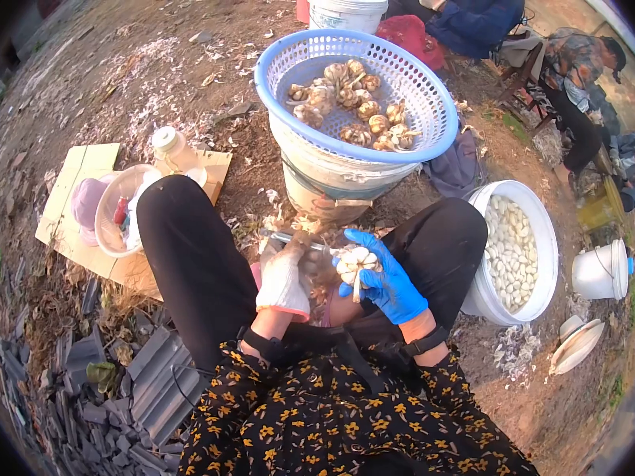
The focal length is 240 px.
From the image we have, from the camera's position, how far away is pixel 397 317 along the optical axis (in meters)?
0.334

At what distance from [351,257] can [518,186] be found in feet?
1.565

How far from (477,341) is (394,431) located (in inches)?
28.35

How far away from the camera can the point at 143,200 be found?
0.263m

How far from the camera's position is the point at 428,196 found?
0.779 m

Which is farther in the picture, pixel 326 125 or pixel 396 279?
pixel 326 125

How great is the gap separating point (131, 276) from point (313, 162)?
57.4 cm

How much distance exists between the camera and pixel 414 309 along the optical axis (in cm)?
31.5

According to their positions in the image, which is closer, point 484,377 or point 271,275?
point 271,275

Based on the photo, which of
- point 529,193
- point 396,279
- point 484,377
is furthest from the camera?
point 484,377

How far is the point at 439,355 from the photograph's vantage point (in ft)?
1.010

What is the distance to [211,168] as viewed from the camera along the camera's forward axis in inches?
28.43

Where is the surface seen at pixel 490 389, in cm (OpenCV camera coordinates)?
(70.3, 61.9, 65.5)

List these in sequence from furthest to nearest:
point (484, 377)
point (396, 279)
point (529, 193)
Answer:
point (484, 377)
point (529, 193)
point (396, 279)

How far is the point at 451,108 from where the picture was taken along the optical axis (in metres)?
0.357

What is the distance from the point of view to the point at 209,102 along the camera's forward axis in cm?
77.4

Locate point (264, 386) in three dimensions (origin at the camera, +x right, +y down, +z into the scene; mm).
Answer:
(-79, 217, 302)

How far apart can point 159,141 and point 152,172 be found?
0.417ft

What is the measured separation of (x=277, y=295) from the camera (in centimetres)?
32.1

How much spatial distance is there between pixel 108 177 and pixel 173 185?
0.600 meters

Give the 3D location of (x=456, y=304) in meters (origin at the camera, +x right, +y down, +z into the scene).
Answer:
(0.221, 0.106, 0.332)

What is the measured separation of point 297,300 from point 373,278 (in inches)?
4.43

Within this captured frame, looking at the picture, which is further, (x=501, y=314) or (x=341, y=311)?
(x=341, y=311)
